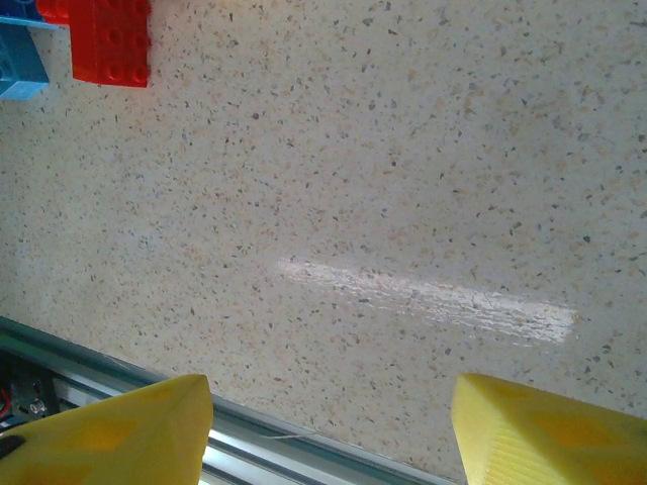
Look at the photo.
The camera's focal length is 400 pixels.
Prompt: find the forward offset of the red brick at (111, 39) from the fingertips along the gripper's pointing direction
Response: 15.5cm

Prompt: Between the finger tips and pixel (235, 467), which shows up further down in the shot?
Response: pixel (235, 467)

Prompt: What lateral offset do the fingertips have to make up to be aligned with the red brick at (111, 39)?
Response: 11.0cm left

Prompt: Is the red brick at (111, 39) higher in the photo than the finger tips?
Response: yes

